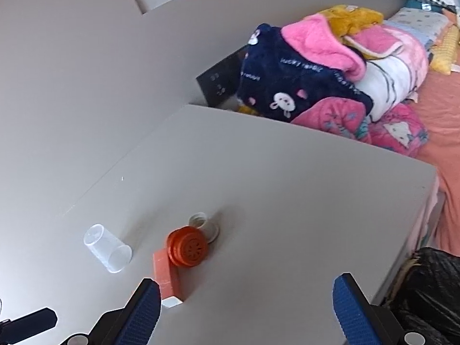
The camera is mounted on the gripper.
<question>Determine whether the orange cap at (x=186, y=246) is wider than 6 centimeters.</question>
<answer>no</answer>
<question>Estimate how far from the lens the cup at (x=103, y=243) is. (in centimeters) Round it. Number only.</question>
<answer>32</answer>
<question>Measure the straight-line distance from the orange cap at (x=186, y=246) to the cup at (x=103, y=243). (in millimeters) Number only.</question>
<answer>113</answer>
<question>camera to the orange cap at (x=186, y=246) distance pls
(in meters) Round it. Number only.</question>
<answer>0.29</answer>
